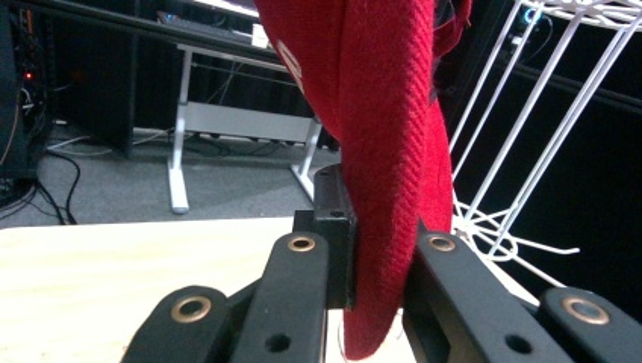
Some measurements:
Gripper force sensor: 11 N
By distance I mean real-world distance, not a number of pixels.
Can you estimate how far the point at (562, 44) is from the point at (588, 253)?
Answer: approx. 1134 millimeters
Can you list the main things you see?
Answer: Red fabric item, gripper, pale tabletop, white wire rack, desk, cables
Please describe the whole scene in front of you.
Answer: A red fabric item hangs between the black jaws of your gripper, above a pale tabletop. A white wire rack stands on the right. In the background there is a desk with light-coloured legs on a grey floor, with dark equipment and loose cables on the left.
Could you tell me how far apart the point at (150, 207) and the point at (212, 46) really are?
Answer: approx. 810 millimeters
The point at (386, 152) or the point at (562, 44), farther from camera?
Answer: the point at (562, 44)
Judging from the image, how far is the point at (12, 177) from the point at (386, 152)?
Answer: approx. 1670 millimeters
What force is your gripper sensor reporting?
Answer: 11 N
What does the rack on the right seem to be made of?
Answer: White coated wire, probably metal
